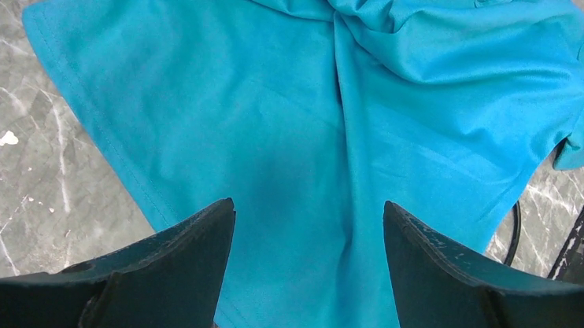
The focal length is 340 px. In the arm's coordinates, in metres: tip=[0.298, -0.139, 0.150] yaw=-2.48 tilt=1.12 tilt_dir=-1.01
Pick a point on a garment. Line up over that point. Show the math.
Garment: at (293, 95)
Where the gripper would land: (282, 225)
Offset right in the picture ≈ 0.006 m
Offset up in the picture ≈ 0.111 m
Picture right, in the arm's axes = (cos(yaw), sin(yaw)) = (cos(-2.48), sin(-2.48)) = (-0.789, -0.614)
Picture up, in the arm's axes = (-sin(yaw), cos(yaw)) = (0.614, -0.789)
Move = offset right · picture right + offset up · picture up = 0.006 · (-0.789, -0.614) + 0.111 · (0.614, -0.789) = (0.063, -0.091) m
Goal = tip + move = (0.298, -0.139) + (0.063, -0.091) = (0.361, -0.230) m
Distance to move = √(0.063² + (-0.091)²) = 0.111 m
Lined up to begin with (within 0.02 m)? 0.111 ≥ 0.02, so no
